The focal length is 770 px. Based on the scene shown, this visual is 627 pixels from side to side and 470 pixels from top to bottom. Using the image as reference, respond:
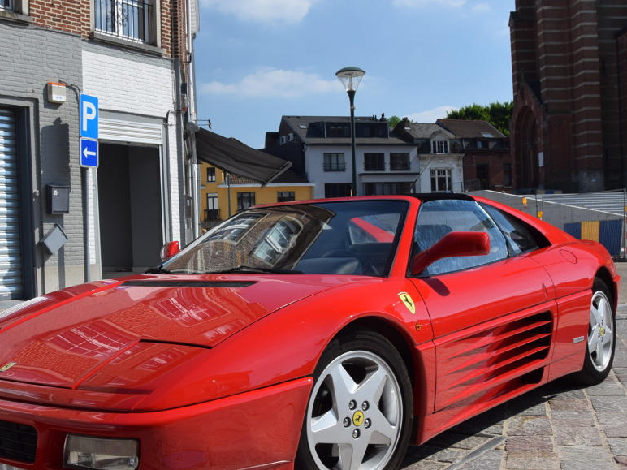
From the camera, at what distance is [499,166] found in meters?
80.8

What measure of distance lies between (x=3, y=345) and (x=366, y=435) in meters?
1.38

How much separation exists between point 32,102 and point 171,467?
32.9ft

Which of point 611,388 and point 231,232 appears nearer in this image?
point 231,232

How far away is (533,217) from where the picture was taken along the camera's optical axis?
4.70m

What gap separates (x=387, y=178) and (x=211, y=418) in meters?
71.8

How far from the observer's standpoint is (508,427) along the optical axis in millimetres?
3908

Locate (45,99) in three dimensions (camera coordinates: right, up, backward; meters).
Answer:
(-4.00, 2.02, -11.30)

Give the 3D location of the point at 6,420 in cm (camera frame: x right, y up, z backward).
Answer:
(-96, -58, -231)

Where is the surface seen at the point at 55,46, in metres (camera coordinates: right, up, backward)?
(-3.90, 2.84, -11.50)

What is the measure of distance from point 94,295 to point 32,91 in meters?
8.83

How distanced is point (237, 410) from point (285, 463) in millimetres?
291

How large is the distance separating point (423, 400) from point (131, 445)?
133cm

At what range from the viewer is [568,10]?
152ft

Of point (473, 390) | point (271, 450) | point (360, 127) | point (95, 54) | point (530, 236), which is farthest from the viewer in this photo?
point (360, 127)

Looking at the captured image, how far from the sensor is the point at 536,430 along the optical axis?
3.83m

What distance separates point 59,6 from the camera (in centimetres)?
1163

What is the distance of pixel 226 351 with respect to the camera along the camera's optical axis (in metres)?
2.39

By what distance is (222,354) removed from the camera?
237 centimetres

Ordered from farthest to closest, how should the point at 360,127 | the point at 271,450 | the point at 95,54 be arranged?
1. the point at 360,127
2. the point at 95,54
3. the point at 271,450

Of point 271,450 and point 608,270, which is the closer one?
point 271,450

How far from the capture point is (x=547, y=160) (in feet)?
150
